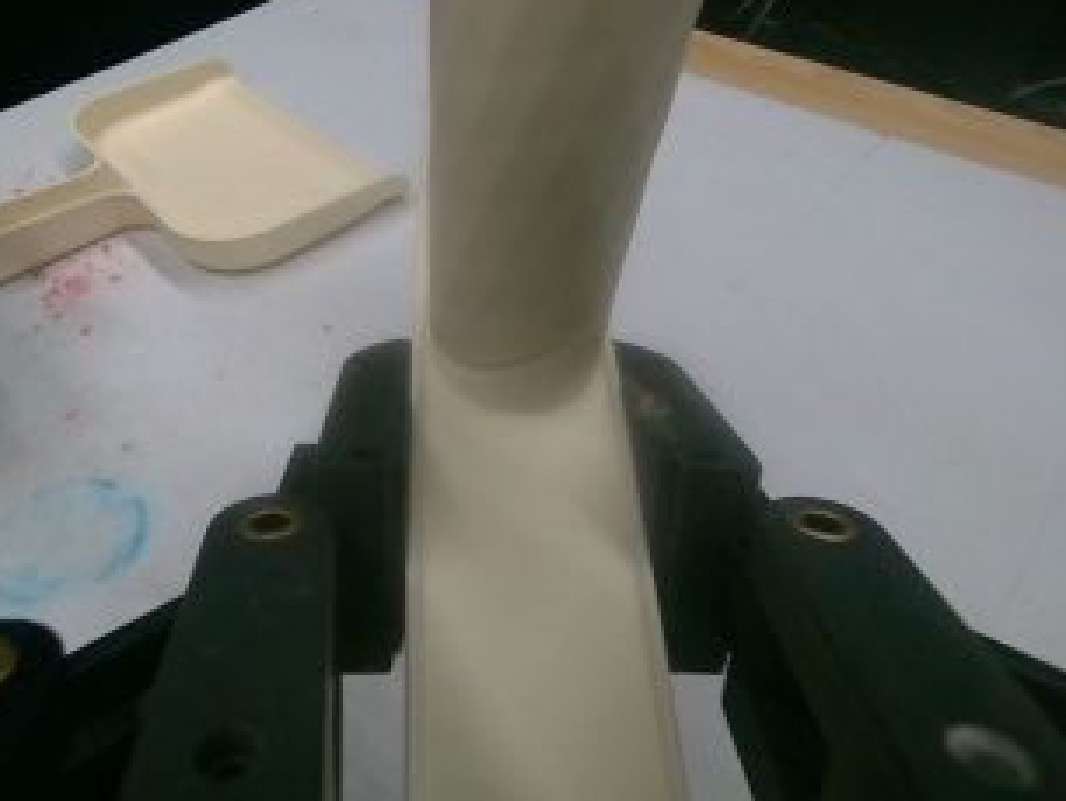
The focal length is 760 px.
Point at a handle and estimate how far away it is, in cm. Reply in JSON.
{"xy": [71, 215], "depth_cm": 32.6}
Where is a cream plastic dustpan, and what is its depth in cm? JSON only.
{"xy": [214, 173], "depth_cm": 37.6}
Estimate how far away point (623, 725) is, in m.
0.070
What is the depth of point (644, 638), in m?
0.075
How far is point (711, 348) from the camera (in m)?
0.279
